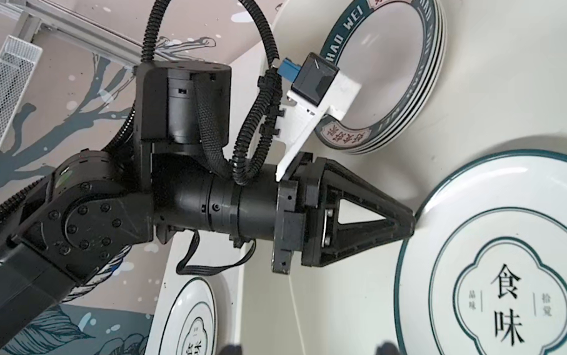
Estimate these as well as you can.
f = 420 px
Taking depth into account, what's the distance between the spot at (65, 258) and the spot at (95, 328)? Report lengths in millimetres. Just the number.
592

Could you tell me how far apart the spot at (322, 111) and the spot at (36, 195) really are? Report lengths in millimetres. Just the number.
215

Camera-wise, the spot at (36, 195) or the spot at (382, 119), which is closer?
spot at (36, 195)

